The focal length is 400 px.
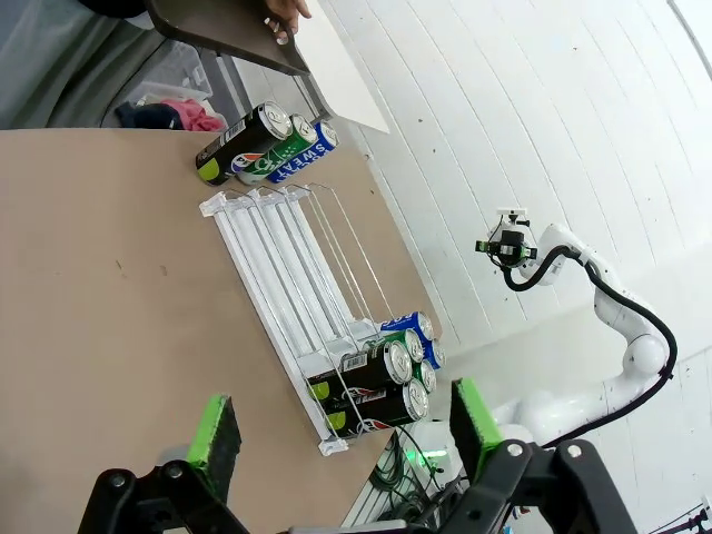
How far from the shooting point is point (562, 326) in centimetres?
191.8

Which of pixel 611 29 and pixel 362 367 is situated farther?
pixel 611 29

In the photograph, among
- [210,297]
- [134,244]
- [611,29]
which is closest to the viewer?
[134,244]

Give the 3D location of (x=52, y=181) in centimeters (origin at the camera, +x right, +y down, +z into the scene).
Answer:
(-30.1, -8.9, 31.4)

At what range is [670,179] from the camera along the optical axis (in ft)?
5.11

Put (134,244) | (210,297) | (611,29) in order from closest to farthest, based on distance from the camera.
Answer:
(134,244)
(210,297)
(611,29)

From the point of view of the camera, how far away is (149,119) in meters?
1.40

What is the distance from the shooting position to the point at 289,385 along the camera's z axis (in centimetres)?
51.8

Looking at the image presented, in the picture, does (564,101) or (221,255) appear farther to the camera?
(564,101)

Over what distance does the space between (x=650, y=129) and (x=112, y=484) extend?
226.7cm

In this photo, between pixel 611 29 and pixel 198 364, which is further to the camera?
pixel 611 29

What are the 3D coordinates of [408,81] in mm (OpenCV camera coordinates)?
(283, -994, 1945)

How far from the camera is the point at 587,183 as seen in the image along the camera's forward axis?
1740 millimetres

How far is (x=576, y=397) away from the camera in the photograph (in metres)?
0.84

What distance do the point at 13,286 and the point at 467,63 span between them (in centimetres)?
208.2

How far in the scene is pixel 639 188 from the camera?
1.64 metres

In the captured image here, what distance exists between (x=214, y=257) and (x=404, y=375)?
0.28 metres

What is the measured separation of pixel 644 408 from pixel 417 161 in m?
1.91

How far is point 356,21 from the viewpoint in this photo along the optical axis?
1950 mm

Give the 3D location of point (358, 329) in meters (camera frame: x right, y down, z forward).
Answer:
(0.006, 0.098, 0.671)

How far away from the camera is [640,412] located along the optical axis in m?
1.78

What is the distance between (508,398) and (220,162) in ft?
6.87

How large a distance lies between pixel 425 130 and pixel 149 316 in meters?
1.88
